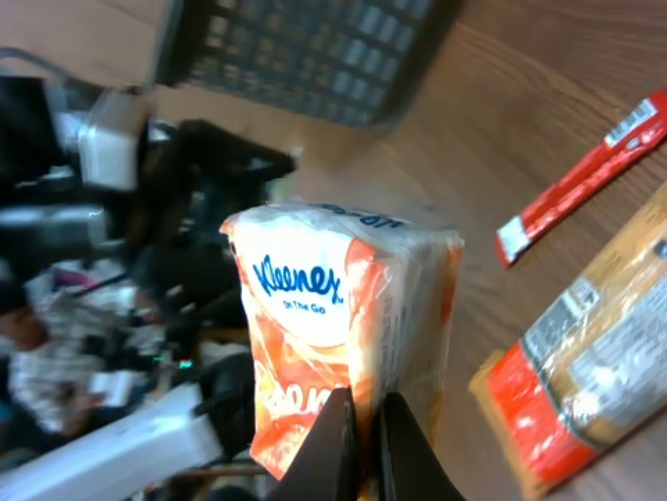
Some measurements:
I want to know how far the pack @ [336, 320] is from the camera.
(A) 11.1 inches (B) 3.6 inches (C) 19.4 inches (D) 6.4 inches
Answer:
(B) 3.6 inches
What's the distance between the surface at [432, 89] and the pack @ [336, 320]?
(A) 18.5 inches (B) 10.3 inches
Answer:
(A) 18.5 inches
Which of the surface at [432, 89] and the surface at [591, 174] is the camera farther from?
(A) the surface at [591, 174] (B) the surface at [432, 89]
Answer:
(B) the surface at [432, 89]
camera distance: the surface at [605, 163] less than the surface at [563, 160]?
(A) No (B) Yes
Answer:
(B) Yes
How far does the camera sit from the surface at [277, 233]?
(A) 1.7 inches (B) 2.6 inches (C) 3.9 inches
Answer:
(C) 3.9 inches
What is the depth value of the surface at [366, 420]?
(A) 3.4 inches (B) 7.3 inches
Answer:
(A) 3.4 inches
